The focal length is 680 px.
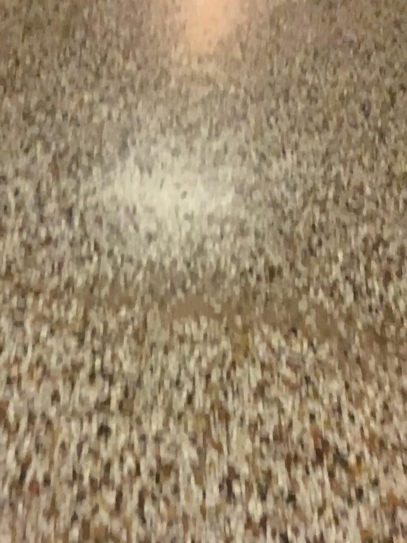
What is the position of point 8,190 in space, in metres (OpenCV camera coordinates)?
(-0.49, -0.21, 1.71)

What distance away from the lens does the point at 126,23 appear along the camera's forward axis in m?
2.41

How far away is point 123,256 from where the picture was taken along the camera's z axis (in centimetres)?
164

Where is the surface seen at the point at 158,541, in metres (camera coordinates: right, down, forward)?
(-0.08, 0.47, 1.18)

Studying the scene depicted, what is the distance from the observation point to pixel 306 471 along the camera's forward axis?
1.34 metres

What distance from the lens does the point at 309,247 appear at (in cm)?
179

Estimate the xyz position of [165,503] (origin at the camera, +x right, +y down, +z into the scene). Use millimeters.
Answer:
(-69, 424, 1230)

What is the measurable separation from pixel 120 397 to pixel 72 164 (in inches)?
29.0

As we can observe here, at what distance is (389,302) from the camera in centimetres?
171

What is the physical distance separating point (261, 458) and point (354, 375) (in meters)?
0.32

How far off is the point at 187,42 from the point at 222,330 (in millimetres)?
1259

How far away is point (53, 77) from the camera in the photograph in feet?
6.86

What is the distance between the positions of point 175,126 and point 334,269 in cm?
66

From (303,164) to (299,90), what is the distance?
0.40 meters

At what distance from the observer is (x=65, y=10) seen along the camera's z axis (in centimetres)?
239

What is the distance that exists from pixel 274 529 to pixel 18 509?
0.46 metres

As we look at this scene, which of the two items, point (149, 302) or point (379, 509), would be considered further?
point (149, 302)

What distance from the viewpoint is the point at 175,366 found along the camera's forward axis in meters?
1.44

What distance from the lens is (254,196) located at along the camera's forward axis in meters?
1.89
